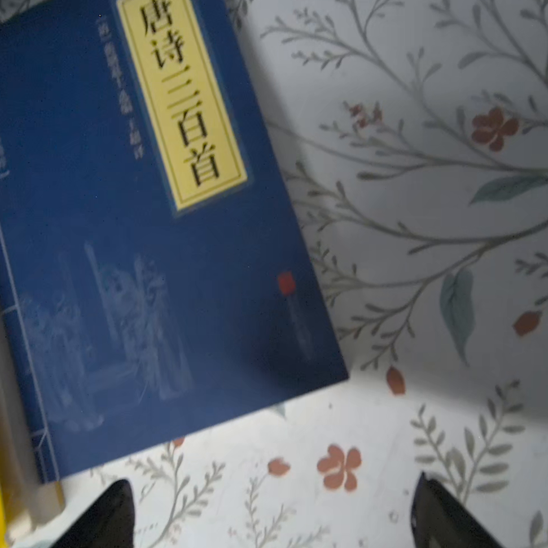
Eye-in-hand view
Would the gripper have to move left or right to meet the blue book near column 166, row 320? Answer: left
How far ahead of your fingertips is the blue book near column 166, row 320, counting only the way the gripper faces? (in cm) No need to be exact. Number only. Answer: 6
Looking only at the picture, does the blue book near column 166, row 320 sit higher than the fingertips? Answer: yes
